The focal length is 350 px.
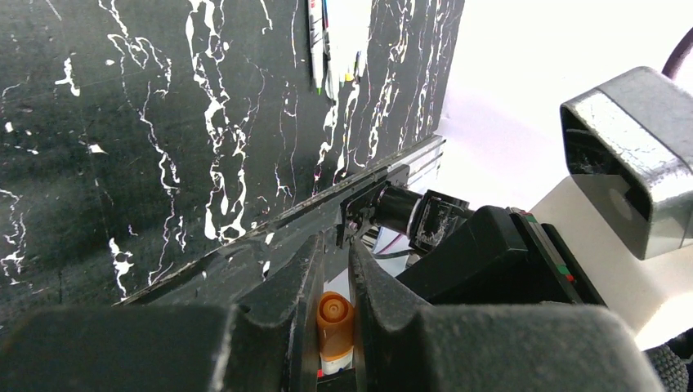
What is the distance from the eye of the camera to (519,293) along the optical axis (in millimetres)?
129

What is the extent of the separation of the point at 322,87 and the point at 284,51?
6.2 centimetres

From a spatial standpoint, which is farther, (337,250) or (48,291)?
(337,250)

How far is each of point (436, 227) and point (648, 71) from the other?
1.161 ft

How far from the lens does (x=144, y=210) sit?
20.9 centimetres

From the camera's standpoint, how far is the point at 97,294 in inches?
7.88

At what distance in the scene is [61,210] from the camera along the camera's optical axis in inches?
6.72

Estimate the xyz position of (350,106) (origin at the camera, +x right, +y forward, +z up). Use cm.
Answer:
(1.1, 37.5, 9.9)

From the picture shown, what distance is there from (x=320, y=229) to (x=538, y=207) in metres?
0.29

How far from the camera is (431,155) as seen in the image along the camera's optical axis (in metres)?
0.68

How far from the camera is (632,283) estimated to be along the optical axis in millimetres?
105

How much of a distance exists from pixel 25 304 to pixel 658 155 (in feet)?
0.83

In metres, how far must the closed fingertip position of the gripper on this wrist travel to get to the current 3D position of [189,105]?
0.13

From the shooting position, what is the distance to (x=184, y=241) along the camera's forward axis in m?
0.24

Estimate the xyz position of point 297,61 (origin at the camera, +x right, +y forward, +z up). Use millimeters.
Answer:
(-34, 282, 110)

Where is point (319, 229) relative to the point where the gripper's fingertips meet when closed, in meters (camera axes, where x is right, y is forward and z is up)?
(-0.022, 0.257, -0.016)

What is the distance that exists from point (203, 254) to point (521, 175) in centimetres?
60.3

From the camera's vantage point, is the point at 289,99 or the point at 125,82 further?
the point at 289,99

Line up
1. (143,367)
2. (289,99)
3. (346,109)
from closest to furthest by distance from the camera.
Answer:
(143,367) < (289,99) < (346,109)

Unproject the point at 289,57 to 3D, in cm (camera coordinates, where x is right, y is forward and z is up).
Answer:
(-3.9, 27.3, 11.0)

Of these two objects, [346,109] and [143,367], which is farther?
[346,109]

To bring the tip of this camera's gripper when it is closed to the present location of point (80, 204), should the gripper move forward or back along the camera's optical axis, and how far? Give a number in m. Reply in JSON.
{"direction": "forward", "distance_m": 0.028}

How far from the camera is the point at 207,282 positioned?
0.912 feet

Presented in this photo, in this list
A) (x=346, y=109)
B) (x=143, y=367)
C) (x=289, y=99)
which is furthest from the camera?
(x=346, y=109)

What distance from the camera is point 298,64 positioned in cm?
28.4

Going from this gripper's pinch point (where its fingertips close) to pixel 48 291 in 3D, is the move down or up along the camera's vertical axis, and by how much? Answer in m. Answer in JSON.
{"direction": "down", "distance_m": 0.028}

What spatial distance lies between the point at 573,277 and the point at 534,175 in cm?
60.2
